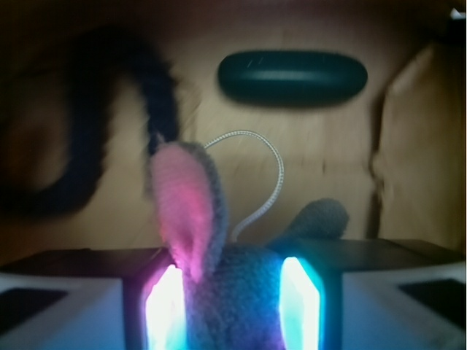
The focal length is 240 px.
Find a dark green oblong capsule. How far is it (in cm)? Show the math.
Location: (290, 78)
Edge pixels: (217, 76), (366, 79)
Size in pixels = √((366 − 217)² + (79 − 76)²) = 149 px
True size ≈ 6.8 cm
Distance = focal length × true size / size in pixels = 240 × 6.8 / 149 = 11.0 cm
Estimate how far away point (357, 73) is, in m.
0.10
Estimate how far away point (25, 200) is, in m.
0.12
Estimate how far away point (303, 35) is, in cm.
11.7
